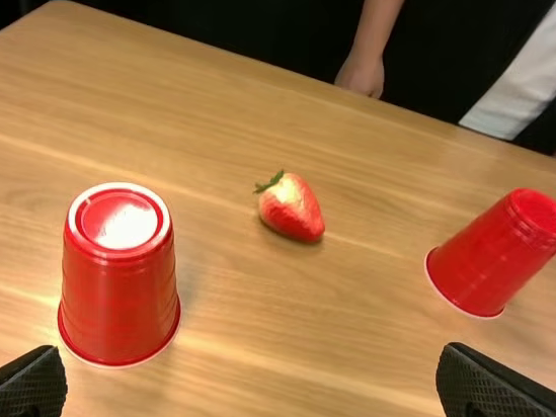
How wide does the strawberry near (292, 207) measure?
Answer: 5.7 cm.
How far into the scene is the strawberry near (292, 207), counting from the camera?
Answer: 38.8 cm.
